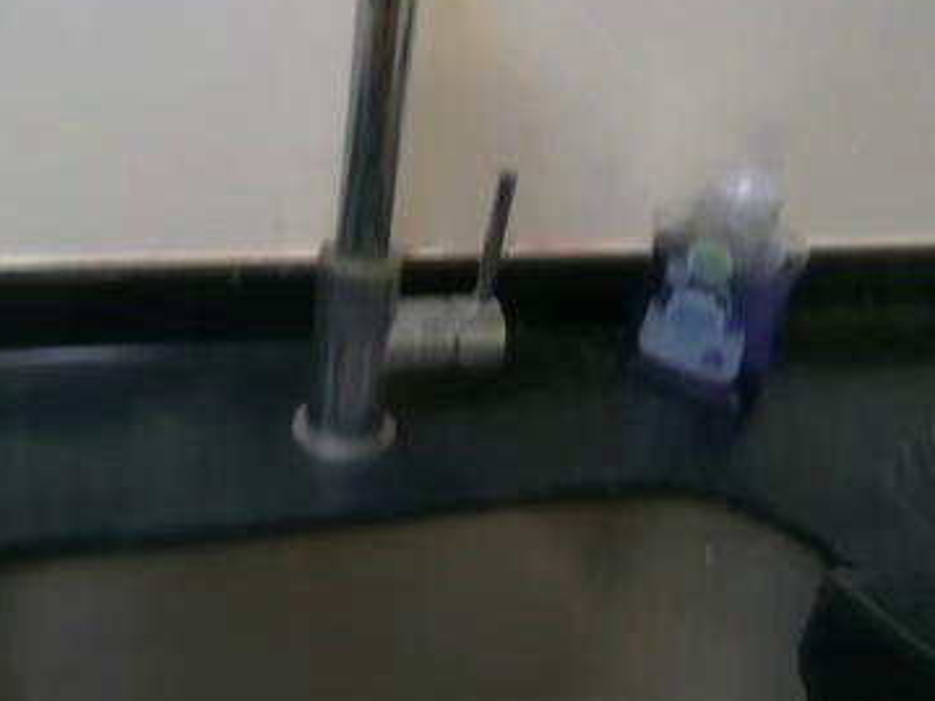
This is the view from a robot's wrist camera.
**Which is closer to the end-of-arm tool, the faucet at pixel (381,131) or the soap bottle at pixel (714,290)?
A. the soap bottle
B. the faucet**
B.

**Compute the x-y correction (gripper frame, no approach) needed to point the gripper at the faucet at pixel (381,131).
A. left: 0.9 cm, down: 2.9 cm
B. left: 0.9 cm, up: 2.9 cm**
A.

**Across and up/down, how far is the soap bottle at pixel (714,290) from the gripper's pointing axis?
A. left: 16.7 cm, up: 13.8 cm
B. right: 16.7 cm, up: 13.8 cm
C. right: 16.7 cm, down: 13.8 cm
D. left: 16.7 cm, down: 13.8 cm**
C.

